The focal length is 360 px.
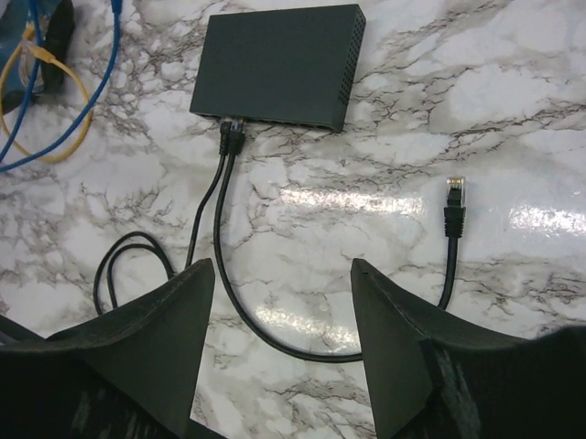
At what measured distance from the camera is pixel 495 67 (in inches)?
10.20

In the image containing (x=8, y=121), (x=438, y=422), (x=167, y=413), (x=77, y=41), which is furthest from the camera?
(x=8, y=121)

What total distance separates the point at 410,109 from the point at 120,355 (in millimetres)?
274

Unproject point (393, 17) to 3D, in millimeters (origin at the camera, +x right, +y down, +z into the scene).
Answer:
(81, -170, 297)

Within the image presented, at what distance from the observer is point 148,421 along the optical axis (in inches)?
3.30

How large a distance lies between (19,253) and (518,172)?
2.106ft

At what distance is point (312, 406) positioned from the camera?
30.4 centimetres

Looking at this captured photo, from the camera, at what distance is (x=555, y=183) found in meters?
0.24

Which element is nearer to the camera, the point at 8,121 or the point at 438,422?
the point at 438,422

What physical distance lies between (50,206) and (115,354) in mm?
536

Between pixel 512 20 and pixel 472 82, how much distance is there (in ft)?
0.16

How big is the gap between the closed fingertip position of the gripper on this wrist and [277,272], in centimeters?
18.2

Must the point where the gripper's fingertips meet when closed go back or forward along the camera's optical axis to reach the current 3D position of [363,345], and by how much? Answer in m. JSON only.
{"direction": "back", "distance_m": 0.024}

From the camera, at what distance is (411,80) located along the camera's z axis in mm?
286

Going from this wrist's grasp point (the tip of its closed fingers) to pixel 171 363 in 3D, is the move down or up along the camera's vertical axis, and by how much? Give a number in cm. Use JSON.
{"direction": "down", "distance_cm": 2.0}

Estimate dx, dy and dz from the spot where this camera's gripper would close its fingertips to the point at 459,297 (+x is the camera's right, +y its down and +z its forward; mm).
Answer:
(125, 36, 110)

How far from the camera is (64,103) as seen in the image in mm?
506

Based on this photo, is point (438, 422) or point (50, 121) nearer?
point (438, 422)

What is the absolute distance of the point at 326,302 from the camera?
12.04 inches

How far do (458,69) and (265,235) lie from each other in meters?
0.21

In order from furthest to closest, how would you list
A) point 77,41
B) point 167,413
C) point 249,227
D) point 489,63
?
point 77,41, point 249,227, point 489,63, point 167,413

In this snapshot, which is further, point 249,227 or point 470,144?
point 249,227

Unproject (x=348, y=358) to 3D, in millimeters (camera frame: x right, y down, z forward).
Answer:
(43, 111, 290)

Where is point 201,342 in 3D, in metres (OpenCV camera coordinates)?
(-0.034, 0.044, 0.129)

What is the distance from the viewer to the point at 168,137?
0.41 meters

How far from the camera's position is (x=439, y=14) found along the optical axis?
0.918 feet

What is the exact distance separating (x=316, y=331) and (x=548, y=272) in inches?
6.96
